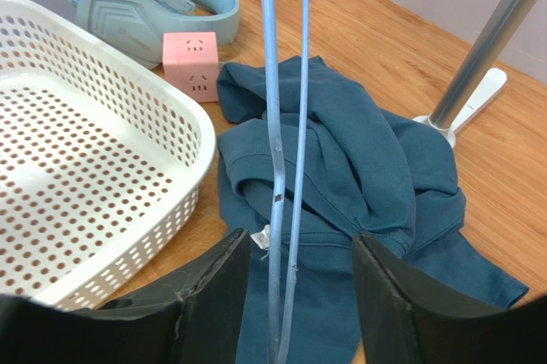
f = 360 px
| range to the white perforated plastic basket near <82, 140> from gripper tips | 33.1 cm. |
